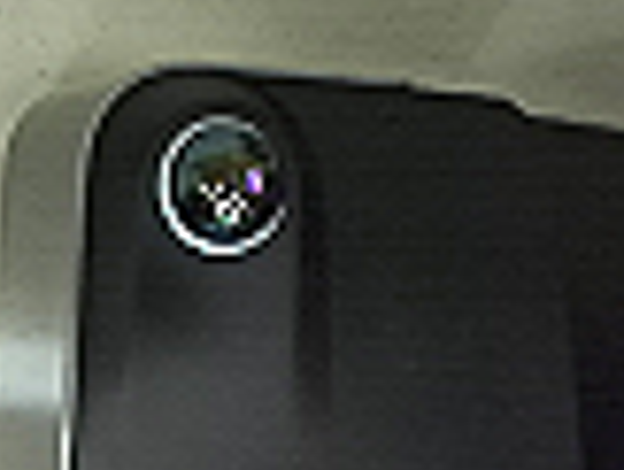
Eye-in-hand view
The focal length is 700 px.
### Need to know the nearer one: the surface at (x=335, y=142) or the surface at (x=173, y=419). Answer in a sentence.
The nearer one is the surface at (x=173, y=419).

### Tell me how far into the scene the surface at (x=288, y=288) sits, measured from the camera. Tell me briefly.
11.1 in or so.

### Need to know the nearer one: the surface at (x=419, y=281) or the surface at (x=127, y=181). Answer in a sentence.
The surface at (x=127, y=181) is closer.

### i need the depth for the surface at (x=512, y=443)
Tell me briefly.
Approximately 12.4 in.

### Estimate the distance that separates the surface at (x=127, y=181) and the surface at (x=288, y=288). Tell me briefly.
Straight line: 3.0 in.

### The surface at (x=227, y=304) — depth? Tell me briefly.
Maybe 10.6 in.

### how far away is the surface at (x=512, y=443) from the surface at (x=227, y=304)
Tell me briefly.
Best guess: 5.5 in.

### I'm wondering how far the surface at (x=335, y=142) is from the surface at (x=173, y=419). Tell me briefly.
Roughly 5.2 in.

